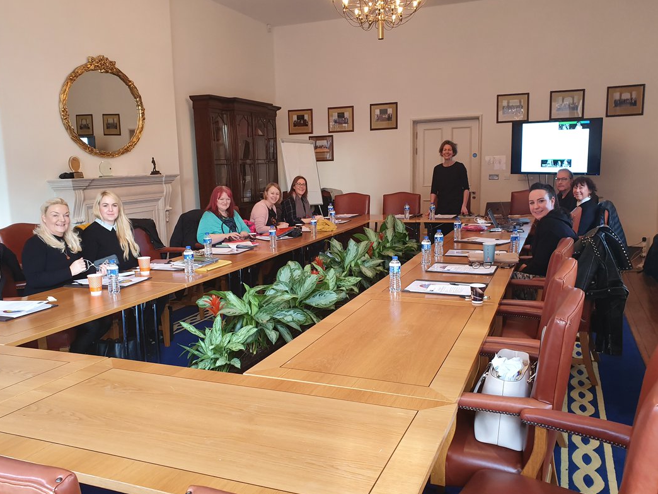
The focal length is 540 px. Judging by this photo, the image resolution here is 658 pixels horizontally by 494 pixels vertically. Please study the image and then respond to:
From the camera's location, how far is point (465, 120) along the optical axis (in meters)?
8.58

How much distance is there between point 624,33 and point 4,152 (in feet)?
25.5

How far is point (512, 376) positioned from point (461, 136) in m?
7.36

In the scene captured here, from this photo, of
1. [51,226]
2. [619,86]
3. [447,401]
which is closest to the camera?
[447,401]

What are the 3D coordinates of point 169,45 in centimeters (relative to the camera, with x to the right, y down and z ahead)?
(-200, -253, 673)

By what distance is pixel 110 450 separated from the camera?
119 centimetres

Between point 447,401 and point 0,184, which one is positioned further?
point 0,184

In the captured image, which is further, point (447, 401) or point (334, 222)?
point (334, 222)

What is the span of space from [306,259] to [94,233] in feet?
7.68

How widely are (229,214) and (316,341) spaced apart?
132 inches

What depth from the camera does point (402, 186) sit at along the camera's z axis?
29.5 feet

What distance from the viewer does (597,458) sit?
2.45 m

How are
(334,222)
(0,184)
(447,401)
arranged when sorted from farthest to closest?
(334,222) > (0,184) > (447,401)

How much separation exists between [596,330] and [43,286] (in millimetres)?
3383

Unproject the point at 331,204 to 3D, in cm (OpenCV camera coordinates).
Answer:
(3, -60, 771)

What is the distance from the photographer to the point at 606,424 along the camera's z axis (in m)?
1.42

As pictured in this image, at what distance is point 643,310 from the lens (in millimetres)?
4989

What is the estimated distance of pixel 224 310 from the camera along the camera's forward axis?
2394 millimetres

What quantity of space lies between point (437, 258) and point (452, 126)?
544 centimetres

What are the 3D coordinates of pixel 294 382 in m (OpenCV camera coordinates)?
(-0.10, 0.40, 1.59)

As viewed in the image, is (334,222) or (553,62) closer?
(334,222)

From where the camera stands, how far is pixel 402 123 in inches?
348

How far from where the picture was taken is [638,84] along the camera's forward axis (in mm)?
7584
